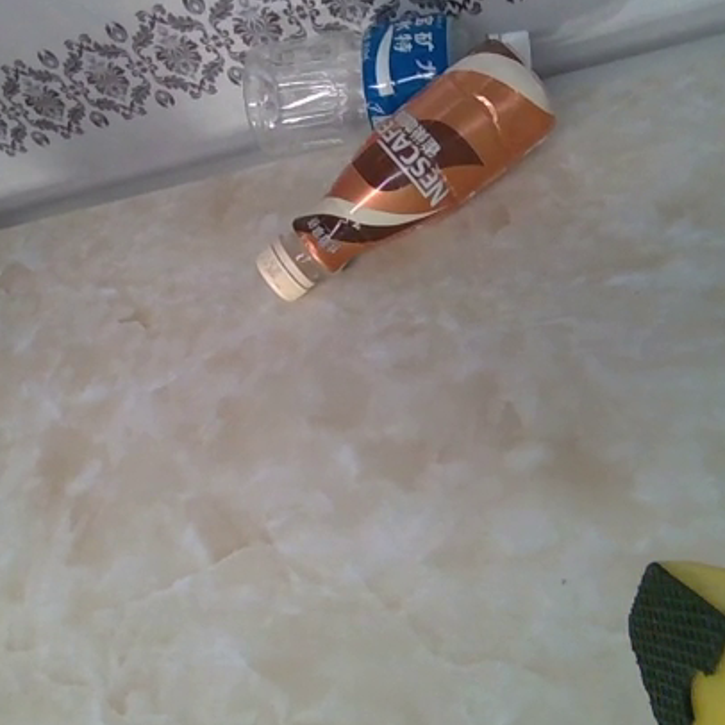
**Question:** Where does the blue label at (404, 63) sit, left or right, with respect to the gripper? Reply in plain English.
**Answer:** The lateral correction needed for the blue label at (404, 63) is to the right.

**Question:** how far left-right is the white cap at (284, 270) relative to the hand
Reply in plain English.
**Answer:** The lateral move that lines the hand up with the white cap at (284, 270) is 2mm left.

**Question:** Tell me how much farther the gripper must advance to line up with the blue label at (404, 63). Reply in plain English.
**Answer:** Only counting the approach direction, the blue label at (404, 63) is forward of the fingertip plane by 332mm.

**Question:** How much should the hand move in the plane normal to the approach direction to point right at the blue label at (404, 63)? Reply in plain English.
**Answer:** The alignment correction needed for the blue label at (404, 63) in gripper coordinates is 62mm right and 39mm up.

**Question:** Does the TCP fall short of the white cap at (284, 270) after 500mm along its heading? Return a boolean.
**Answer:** false

